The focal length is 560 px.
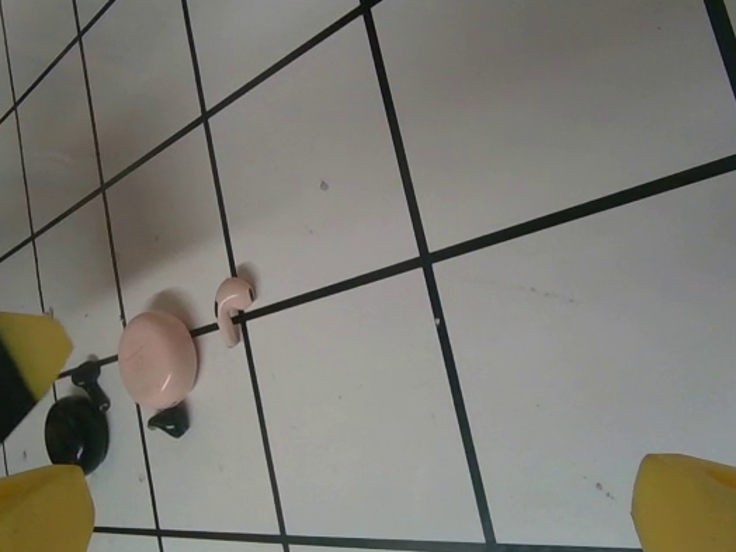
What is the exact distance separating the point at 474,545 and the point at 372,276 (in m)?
0.10

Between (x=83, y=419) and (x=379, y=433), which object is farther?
(x=83, y=419)

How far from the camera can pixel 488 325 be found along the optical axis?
0.608 feet

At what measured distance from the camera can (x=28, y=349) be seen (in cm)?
19.2

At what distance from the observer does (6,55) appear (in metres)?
0.40

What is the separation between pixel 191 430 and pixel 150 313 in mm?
63

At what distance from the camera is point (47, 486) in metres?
0.08

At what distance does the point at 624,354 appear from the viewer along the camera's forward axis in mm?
161

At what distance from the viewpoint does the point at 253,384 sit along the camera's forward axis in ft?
0.82

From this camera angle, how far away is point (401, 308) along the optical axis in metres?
0.20

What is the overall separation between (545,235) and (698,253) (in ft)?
0.14

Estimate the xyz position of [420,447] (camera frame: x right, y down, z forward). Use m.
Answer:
(0.019, 0.062, 0.201)

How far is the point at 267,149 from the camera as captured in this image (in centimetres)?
24.4

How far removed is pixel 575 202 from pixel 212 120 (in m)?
0.17

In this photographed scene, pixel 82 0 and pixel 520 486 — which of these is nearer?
pixel 520 486

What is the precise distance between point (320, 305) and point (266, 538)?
0.370 feet

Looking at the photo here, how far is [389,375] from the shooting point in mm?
208

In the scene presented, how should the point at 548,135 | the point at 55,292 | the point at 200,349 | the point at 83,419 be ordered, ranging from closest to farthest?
the point at 548,135
the point at 200,349
the point at 83,419
the point at 55,292

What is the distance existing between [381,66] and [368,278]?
8.0 cm

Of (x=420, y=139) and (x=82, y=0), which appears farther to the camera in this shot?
(x=82, y=0)

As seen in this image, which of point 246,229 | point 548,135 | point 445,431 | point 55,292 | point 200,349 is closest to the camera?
point 548,135

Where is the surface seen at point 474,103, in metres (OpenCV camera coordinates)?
(0.035, -0.058, 0.187)

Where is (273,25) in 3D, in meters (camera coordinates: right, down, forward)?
(-0.041, -0.109, 0.241)
